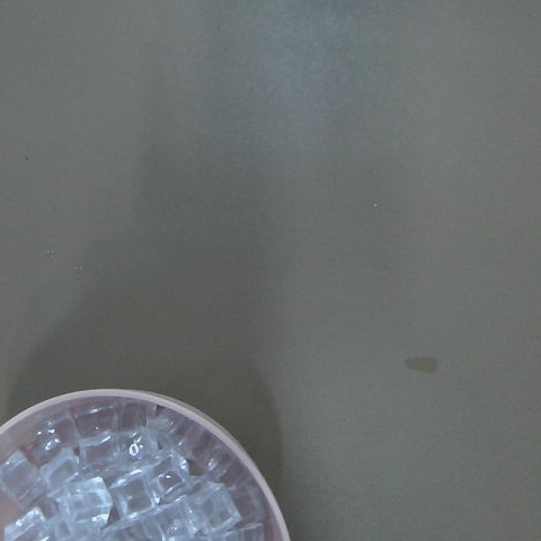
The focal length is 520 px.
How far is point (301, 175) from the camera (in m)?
0.37
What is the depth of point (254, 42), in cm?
38.1
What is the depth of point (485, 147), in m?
0.36
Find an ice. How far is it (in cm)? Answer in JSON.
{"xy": [19, 478], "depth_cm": 32.2}
